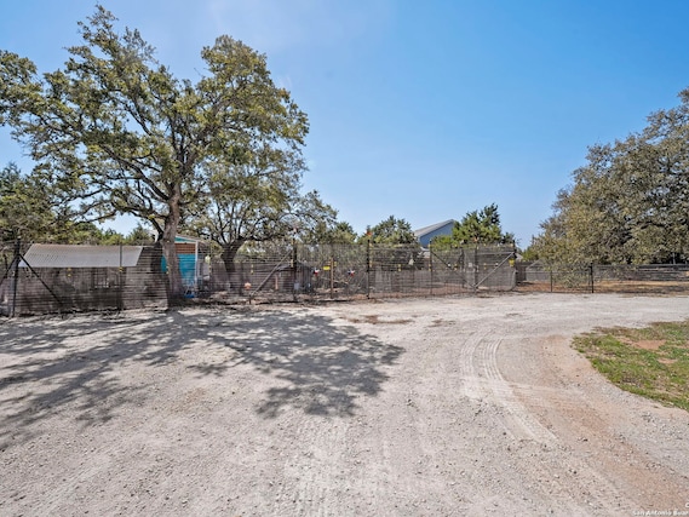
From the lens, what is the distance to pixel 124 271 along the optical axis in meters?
12.0

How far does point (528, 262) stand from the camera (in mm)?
23663

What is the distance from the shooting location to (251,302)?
45.8 feet

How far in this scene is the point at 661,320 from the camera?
961 centimetres

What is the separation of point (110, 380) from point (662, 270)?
25.4 meters

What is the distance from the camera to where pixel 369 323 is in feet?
31.0

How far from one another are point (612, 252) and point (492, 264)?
7.23 metres

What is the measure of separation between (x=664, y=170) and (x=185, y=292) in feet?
77.4

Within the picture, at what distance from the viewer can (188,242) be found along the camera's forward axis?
1876cm

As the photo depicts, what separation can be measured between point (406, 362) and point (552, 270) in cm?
1804

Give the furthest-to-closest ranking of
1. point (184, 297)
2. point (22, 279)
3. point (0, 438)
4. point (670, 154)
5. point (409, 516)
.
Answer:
point (670, 154), point (184, 297), point (22, 279), point (0, 438), point (409, 516)

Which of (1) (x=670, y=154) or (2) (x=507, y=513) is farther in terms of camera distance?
(1) (x=670, y=154)

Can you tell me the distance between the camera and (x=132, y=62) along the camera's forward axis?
11574 millimetres

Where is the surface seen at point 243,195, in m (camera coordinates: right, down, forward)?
(-3.72, -2.32, 12.97)

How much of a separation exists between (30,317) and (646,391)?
1444cm

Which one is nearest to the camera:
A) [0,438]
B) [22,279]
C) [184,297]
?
[0,438]

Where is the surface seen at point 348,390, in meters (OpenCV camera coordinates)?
(0.05, 1.72, 4.54)

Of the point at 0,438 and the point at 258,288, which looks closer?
the point at 0,438

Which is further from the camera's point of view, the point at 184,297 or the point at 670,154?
the point at 670,154

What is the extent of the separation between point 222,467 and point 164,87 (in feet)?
41.3

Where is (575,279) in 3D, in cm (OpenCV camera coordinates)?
(1299, 117, 1944)

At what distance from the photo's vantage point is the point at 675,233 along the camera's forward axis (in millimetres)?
18353

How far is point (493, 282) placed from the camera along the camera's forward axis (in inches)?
736
